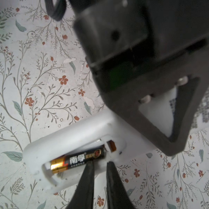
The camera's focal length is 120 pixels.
Which way should you move, and how far in each direction, so you point directly at the remote control seen at (79, 133)?
[A] left: 15 mm / up: 26 mm
[B] left: 15 mm / down: 26 mm
Answer: [A] left: 15 mm / up: 26 mm
How much does the wrist need to advance for the fingertips to be even with the remote control seen at (79, 133)?
Answer: 9 mm
